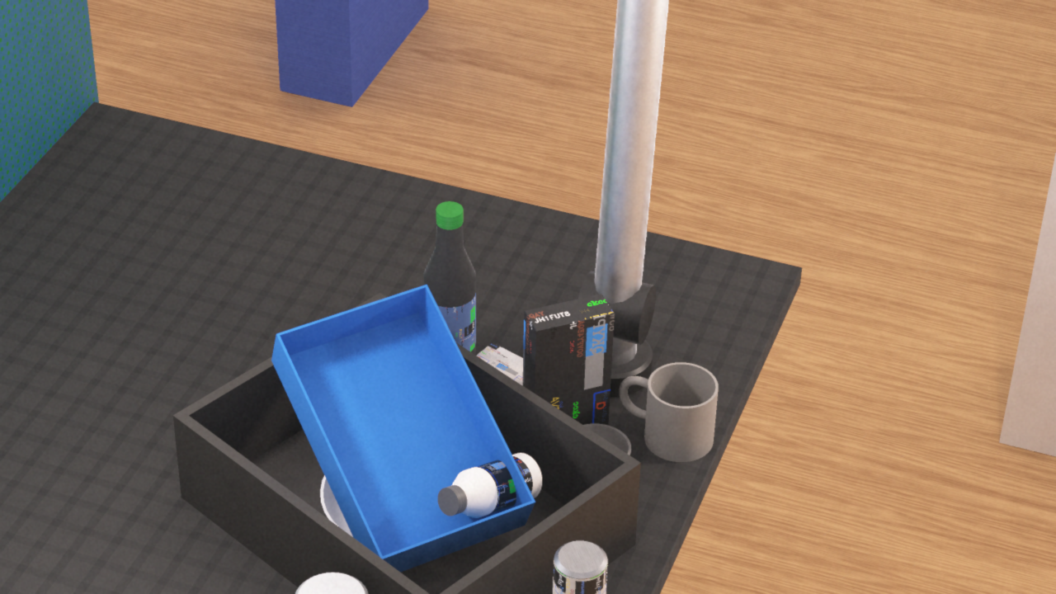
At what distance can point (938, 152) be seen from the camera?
4.719 meters

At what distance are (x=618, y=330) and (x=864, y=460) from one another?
1.452 m

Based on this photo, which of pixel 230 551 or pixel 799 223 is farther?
pixel 799 223

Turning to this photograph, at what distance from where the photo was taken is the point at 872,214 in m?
4.547

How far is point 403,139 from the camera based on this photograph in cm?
471.8

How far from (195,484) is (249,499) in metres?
0.102

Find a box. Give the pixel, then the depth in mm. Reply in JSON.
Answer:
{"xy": [571, 356], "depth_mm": 2571}

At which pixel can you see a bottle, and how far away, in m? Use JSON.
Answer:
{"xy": [488, 487], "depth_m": 2.403}

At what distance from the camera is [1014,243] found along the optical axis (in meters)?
4.483

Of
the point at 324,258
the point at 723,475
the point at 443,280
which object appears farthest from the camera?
the point at 723,475

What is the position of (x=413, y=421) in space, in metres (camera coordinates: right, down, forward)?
(-0.122, 0.133, 2.480)

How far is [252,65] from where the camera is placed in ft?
16.149

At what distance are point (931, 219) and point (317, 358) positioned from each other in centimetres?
229.0

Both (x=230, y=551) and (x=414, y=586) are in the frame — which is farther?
(x=230, y=551)

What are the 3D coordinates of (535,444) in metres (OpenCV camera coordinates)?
(0.008, 0.161, 2.537)

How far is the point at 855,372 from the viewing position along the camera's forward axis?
13.694 feet

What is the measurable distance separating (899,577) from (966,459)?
0.321 metres

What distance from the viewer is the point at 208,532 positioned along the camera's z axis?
2.510 metres

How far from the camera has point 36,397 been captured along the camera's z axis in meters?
2.677
